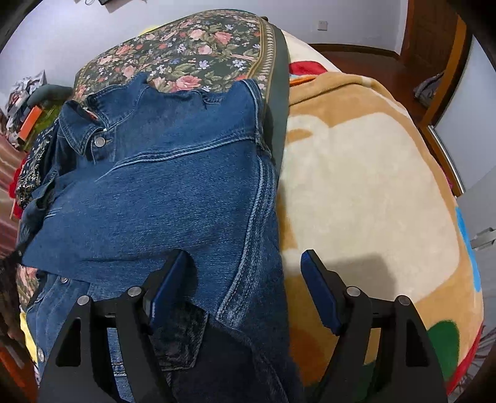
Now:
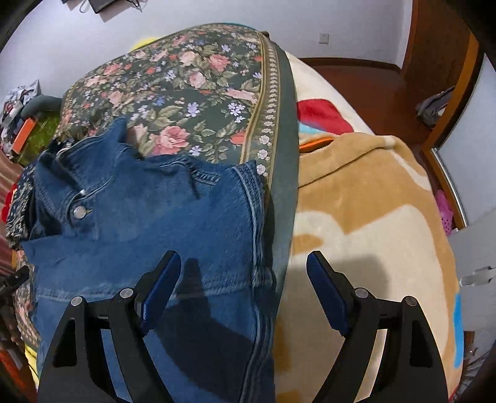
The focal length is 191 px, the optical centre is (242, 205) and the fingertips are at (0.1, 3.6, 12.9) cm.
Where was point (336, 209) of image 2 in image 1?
[321, 115]
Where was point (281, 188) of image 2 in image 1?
[276, 106]
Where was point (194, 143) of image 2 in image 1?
[205, 84]
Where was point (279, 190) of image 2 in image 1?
[274, 106]
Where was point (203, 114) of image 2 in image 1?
[212, 67]
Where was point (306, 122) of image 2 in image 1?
[297, 74]
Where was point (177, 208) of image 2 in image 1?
[190, 119]
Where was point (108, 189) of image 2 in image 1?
[129, 120]
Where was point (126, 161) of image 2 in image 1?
[148, 95]
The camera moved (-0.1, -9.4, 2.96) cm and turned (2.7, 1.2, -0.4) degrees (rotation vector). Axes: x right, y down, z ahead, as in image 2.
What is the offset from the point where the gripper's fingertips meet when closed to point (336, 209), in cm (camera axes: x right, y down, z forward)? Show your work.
Match in image 1: (321, 115)
Lens distortion: too large to triangulate
Estimated depth ≈ 15.6 cm
Right of the camera ≈ 8.5 cm
Down from the camera ≈ 0.3 cm
From the fingertips = (right, down, depth) - fingertips = (8.5, 0.3, 15.6) - (0.1, 3.6, 12.9) = (8.4, -3.3, 2.7) cm
Between the fingers? no
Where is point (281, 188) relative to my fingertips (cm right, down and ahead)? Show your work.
Match in image 1: (276, 106)
Lens distortion: too large to triangulate
Estimated depth ≈ 18.0 cm
Right of the camera = (x - centre x) · depth / focal length = (281 - 242) · 18.0 / 191 = 3.7 cm
Down from the camera = (y - centre y) · depth / focal length = (188 - 205) · 18.0 / 191 = -1.6 cm
From the fingertips = (right, down, depth) - fingertips = (3.7, -1.6, 18.0) - (0.1, 3.6, 12.9) = (3.6, -5.2, 5.1) cm
Between the fingers? no
